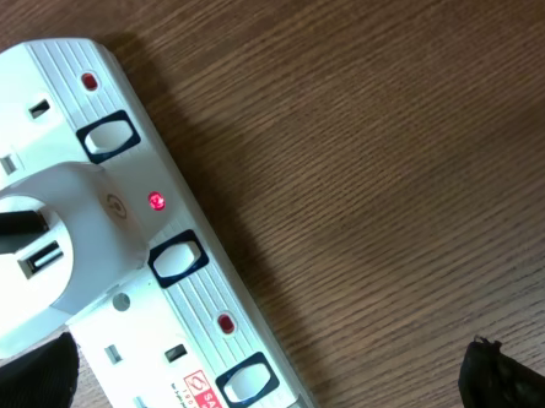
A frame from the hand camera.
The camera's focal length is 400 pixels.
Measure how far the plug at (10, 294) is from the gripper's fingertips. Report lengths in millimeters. 84
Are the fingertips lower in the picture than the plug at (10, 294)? yes
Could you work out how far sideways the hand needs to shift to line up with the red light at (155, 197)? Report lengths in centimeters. left 4.4
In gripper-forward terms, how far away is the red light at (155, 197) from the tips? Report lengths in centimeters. 6.9
